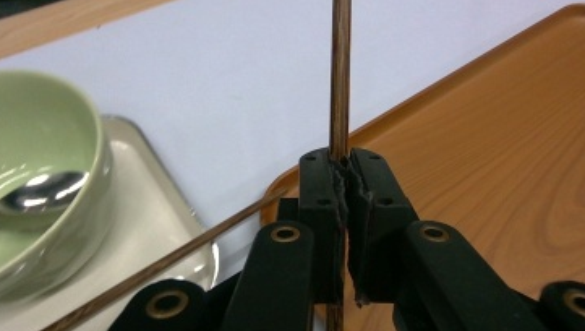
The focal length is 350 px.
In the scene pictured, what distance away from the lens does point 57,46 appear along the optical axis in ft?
0.973

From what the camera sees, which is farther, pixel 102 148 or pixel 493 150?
pixel 493 150

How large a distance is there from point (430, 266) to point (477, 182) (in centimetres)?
18.1

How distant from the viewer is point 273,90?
26.6 centimetres

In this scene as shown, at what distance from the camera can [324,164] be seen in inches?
3.87

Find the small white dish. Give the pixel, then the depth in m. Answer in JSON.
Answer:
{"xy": [166, 208], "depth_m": 0.211}

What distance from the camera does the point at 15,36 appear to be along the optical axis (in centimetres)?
33.3

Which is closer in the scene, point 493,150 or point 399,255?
point 399,255

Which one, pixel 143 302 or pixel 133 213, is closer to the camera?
pixel 143 302

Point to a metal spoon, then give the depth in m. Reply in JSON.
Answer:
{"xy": [39, 192], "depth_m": 0.186}

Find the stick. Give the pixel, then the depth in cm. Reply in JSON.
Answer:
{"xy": [339, 62], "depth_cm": 10.2}

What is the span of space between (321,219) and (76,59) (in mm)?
292

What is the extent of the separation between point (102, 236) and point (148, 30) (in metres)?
0.203

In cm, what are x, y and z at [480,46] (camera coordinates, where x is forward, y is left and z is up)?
(29.7, -16.3, 10.3)

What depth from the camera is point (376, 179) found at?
88 millimetres

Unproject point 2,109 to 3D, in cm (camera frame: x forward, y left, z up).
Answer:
(19.1, 15.4, 3.0)

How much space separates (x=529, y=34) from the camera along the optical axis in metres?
0.293

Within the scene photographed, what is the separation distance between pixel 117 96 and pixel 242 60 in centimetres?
9.7

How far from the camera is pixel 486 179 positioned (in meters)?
0.218

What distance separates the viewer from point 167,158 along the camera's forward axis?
23.1cm
